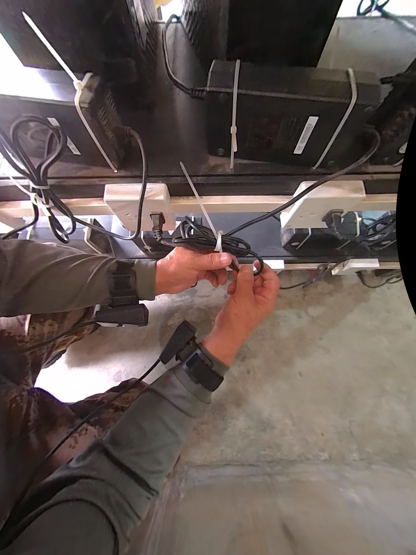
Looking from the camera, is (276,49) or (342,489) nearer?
(276,49)

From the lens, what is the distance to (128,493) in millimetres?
202

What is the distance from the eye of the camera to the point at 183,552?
1.112 ft

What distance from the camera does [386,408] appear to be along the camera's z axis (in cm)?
58.9

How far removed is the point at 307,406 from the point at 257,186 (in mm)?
668

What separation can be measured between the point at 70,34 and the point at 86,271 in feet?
0.920

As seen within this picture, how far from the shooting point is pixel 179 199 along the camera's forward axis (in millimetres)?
286

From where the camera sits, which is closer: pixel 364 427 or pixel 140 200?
pixel 140 200

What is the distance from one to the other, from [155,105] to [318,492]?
0.873 meters

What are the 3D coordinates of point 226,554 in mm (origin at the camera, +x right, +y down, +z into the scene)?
(32, 483, 324)

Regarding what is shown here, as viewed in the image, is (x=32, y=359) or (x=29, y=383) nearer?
(x=32, y=359)

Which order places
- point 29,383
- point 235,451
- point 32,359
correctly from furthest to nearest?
point 235,451 > point 29,383 > point 32,359

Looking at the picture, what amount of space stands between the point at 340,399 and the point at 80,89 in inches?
35.24

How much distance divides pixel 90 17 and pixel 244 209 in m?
0.280

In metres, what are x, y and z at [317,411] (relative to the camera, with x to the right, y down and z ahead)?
(0.341, 0.417, 0.579)

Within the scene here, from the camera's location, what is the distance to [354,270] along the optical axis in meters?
0.562

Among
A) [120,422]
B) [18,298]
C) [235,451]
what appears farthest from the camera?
[235,451]

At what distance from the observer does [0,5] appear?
195mm

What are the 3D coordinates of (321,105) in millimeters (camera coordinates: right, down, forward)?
(120, -181, 196)

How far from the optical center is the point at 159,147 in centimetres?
33.0

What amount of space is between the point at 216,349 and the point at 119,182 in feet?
0.904

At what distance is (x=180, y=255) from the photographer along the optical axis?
11.18 inches

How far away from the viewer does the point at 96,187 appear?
26.7cm
